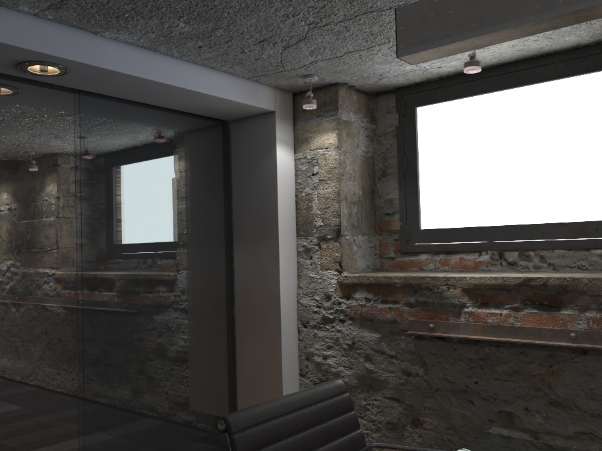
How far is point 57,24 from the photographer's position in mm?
2340

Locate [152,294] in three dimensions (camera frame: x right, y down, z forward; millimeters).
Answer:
(-788, 368, 3093)

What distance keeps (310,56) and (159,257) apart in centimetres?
131

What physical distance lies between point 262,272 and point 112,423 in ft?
3.71

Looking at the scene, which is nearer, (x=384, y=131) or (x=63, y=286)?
(x=63, y=286)

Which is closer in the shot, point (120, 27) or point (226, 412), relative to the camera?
point (120, 27)

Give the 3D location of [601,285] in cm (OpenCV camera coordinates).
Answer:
(122, 24, 240)

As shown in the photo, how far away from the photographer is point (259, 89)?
3.26 m

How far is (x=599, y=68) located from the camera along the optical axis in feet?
9.10

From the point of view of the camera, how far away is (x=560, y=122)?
2906 mm

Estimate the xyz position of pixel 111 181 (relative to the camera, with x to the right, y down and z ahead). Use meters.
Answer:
(-0.95, -0.22, 2.94)

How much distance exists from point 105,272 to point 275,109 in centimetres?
131

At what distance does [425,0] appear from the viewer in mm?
1254

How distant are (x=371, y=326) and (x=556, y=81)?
1545mm

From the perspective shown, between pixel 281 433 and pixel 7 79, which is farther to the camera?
pixel 7 79

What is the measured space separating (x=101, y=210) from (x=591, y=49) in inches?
97.8

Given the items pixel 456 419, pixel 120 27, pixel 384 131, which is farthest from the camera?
pixel 384 131

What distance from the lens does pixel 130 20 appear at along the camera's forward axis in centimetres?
234

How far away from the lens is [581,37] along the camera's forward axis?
106 inches

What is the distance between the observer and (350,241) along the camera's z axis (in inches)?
131

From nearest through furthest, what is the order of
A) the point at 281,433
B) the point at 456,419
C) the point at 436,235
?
the point at 281,433
the point at 456,419
the point at 436,235

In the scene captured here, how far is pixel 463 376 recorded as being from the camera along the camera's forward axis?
2.76m

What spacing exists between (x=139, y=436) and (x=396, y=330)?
143 cm
